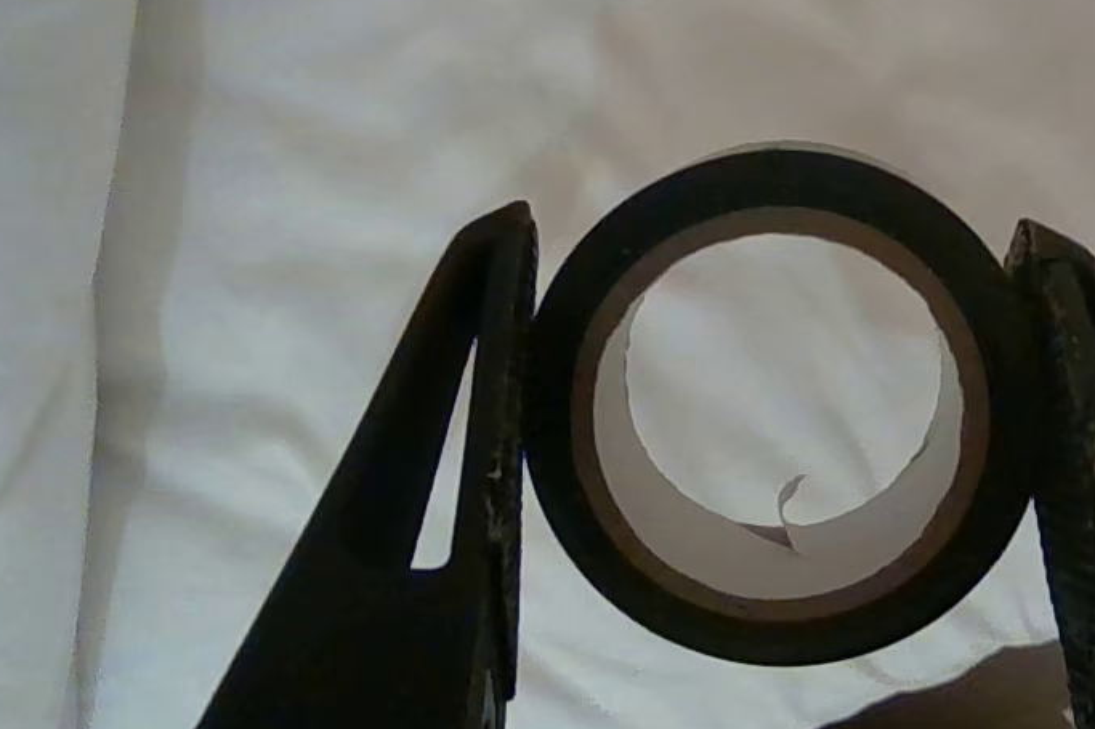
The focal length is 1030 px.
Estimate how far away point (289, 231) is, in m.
0.245
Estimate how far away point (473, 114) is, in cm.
23.0
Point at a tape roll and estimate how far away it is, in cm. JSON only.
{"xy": [770, 595], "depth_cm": 9.4}
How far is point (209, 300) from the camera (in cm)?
25.3
